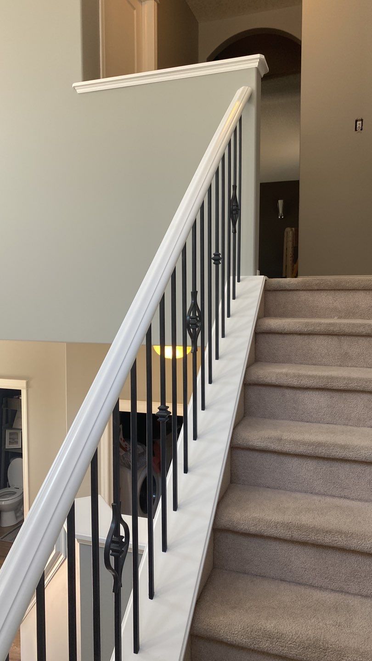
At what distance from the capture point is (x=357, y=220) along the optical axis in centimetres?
403

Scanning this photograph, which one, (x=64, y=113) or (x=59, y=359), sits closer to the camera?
(x=64, y=113)

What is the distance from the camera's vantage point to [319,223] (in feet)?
13.6

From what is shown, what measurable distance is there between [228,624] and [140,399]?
12.2ft

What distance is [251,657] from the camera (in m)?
1.29

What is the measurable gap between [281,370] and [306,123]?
295 cm

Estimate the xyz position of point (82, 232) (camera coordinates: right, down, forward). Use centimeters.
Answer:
(-65, -62, 311)

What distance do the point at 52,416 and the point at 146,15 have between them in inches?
158

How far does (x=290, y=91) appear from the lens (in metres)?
7.19

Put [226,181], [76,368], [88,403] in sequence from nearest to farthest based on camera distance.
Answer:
[88,403] < [226,181] < [76,368]

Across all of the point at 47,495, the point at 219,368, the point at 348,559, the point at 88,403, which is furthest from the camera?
the point at 219,368

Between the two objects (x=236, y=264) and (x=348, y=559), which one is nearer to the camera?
(x=348, y=559)

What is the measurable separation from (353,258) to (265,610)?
10.7 feet

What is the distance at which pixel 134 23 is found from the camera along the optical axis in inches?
160

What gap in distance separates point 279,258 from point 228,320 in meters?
5.45

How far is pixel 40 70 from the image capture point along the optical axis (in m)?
3.24

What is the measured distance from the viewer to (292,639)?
122 centimetres

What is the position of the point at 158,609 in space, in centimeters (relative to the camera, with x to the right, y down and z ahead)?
(-7, 73, 130)

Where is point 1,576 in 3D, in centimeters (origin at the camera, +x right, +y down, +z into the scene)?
(-29, 39, 78)

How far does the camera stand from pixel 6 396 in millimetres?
6766

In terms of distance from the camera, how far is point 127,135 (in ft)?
9.78

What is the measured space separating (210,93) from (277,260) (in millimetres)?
4882

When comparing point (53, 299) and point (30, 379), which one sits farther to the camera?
point (30, 379)
